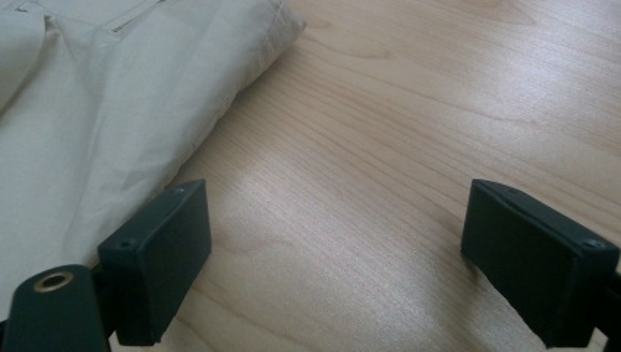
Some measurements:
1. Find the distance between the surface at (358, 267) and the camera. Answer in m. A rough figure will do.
0.10 m.
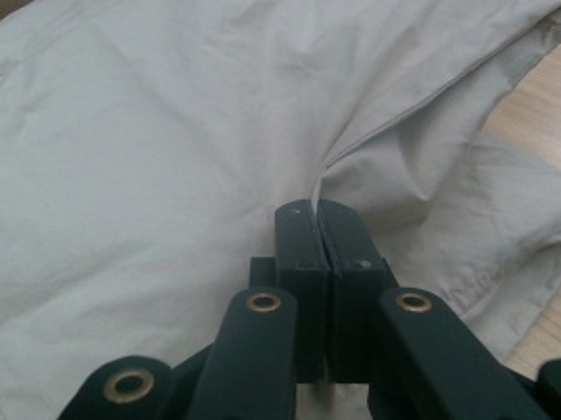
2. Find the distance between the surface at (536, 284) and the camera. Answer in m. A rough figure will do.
0.11 m.
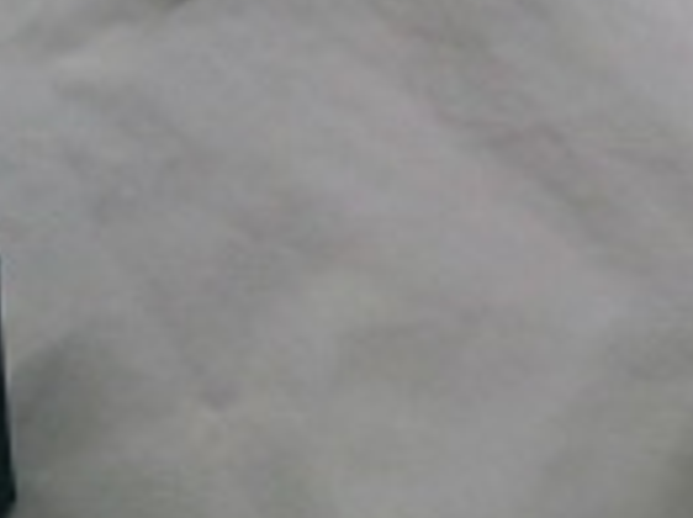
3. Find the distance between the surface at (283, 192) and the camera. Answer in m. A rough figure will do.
0.11 m.
